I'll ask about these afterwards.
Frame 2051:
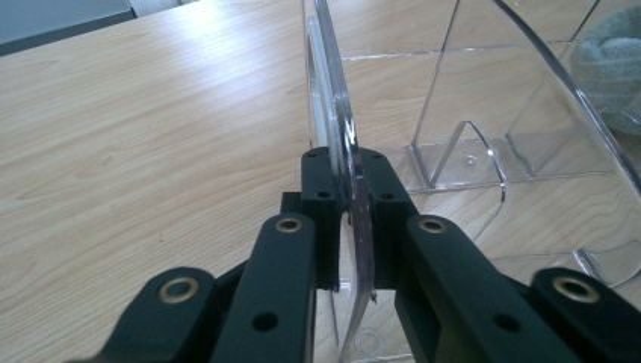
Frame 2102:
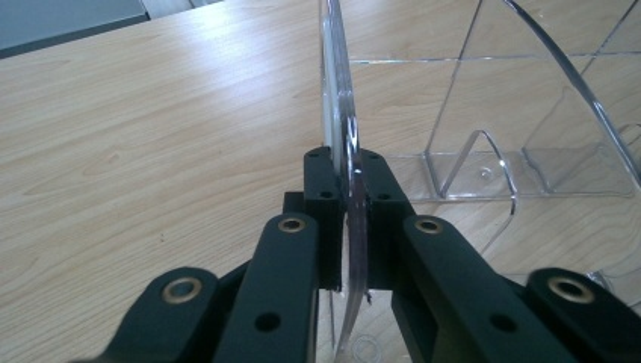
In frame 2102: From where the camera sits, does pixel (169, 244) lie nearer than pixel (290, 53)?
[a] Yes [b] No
a
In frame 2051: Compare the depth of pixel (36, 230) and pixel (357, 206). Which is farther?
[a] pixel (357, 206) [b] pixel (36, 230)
b
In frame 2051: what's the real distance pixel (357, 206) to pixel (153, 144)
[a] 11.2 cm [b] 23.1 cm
b
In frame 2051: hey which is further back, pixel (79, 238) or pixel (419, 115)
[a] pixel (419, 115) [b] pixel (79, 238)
a
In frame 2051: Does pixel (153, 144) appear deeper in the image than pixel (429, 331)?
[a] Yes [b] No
a
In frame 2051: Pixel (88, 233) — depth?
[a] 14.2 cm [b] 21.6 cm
b
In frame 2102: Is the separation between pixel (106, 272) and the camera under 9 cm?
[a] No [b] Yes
a
